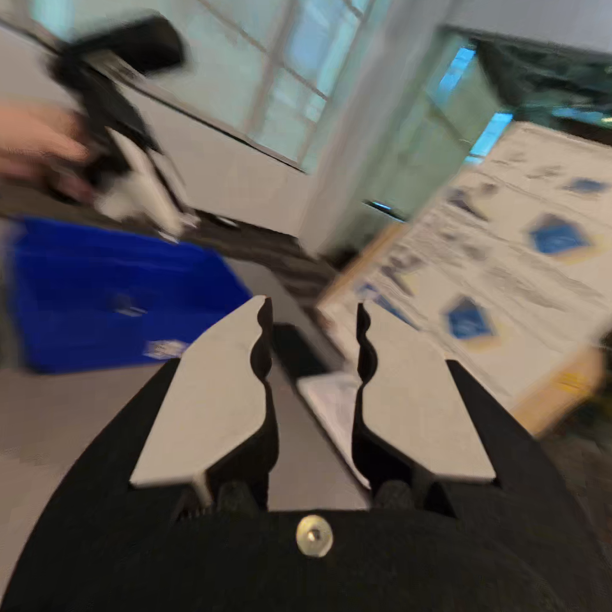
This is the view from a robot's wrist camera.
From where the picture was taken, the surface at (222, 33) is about 2458 mm away.
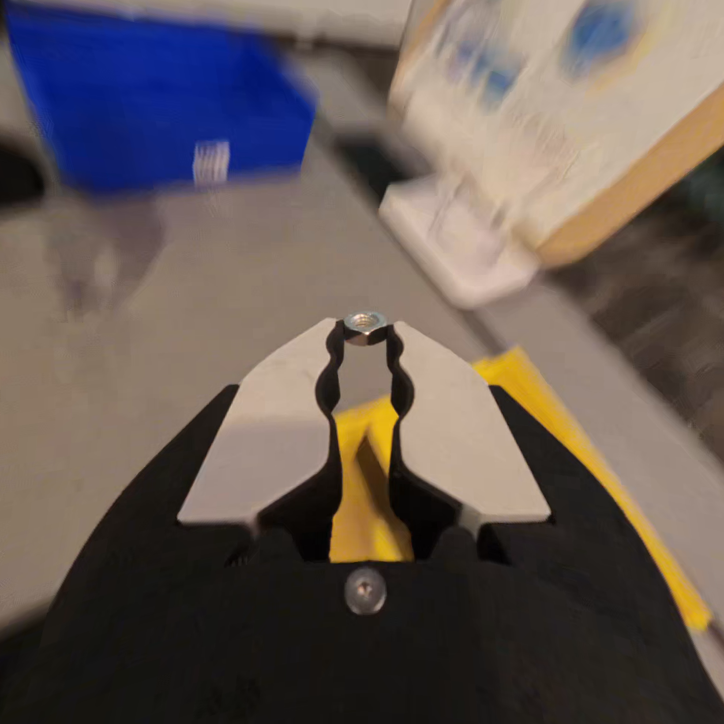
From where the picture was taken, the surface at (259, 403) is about 91 mm away.
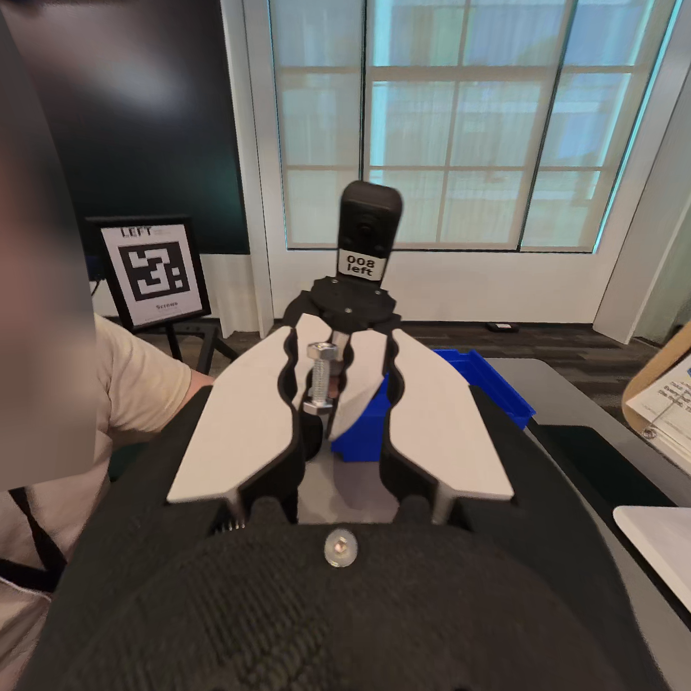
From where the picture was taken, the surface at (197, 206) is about 1309 mm away.
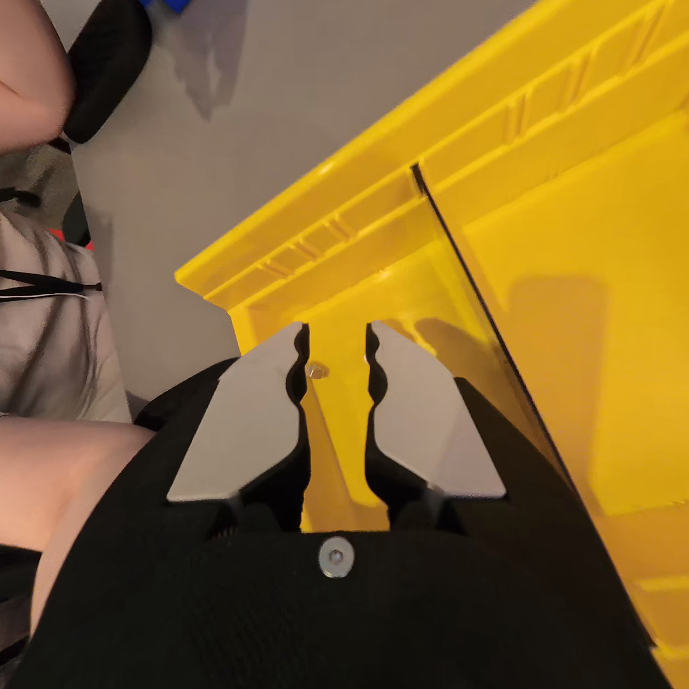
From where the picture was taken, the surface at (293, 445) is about 74 mm away.
